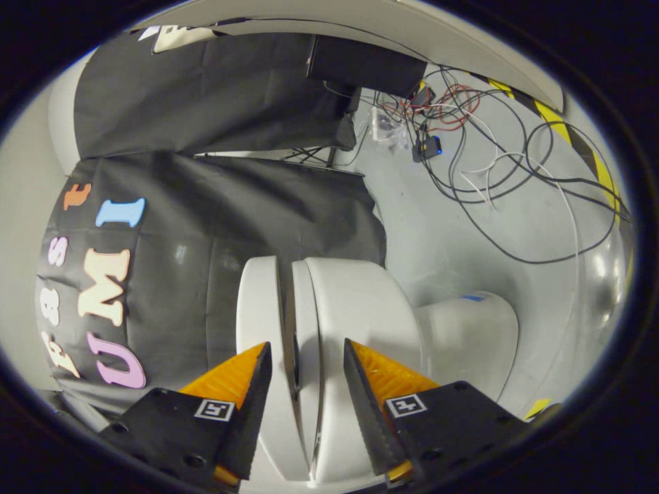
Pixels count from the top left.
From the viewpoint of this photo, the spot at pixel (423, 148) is 48.3 cm away.
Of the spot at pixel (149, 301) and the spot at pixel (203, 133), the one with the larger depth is the spot at pixel (203, 133).
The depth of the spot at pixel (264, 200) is 80.0 cm.
